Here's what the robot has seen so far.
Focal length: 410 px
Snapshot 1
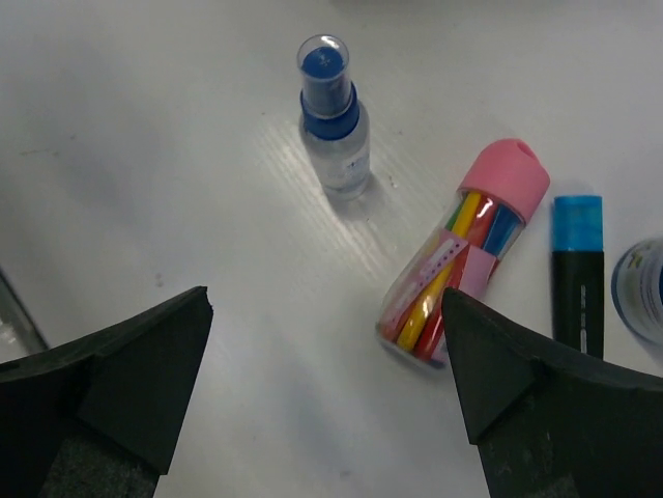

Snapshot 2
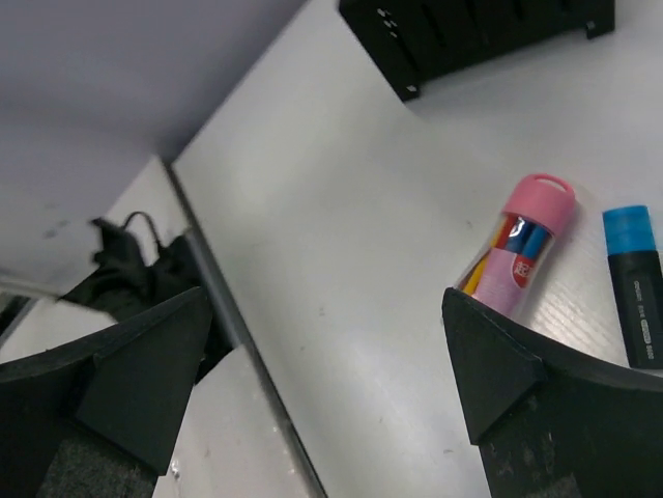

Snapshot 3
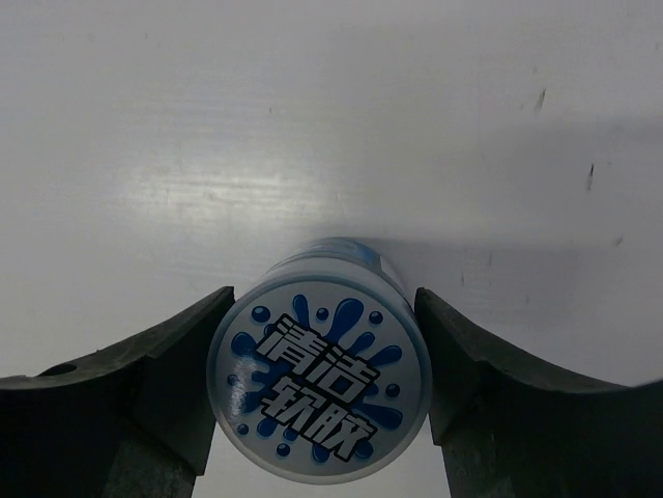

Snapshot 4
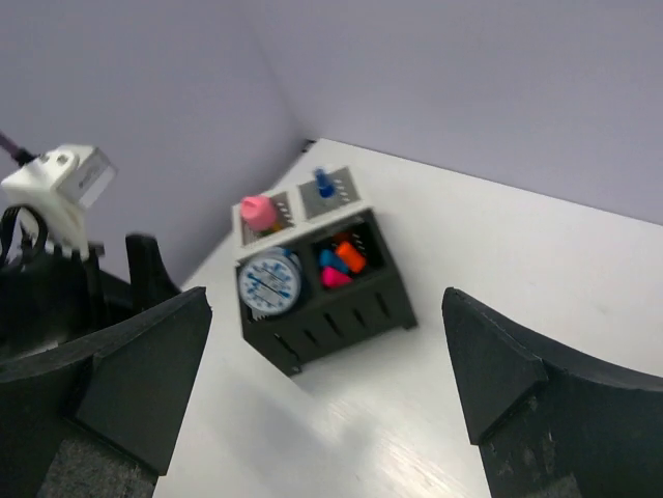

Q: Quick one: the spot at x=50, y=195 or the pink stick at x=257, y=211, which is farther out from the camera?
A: the pink stick at x=257, y=211
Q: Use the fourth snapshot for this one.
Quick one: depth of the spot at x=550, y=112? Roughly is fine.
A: 489 mm
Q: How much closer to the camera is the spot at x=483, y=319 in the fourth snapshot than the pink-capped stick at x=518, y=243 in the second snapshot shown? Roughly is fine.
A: 169 mm
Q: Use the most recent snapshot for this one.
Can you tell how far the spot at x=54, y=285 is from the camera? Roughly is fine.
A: 259 mm
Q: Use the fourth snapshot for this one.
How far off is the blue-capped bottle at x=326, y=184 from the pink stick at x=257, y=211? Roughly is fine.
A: 99 mm
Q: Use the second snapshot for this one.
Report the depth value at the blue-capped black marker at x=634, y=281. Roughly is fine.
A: 253 mm
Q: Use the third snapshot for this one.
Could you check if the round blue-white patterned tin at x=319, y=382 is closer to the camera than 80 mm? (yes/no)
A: no
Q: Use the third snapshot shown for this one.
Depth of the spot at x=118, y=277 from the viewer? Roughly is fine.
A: 193 mm
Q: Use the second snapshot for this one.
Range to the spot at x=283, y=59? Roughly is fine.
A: 569 mm
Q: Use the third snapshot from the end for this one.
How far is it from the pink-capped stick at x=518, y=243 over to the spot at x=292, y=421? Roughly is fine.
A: 255 mm
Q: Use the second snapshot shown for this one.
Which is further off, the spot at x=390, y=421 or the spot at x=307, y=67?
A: the spot at x=307, y=67
